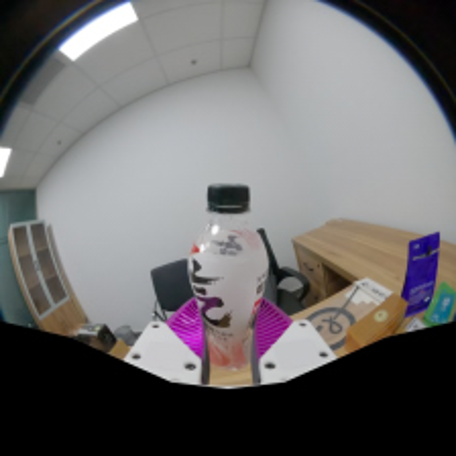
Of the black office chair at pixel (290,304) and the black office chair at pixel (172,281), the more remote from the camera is the black office chair at pixel (172,281).
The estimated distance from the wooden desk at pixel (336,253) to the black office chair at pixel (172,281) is 1165 mm.
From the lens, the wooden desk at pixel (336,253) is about 723 mm away.
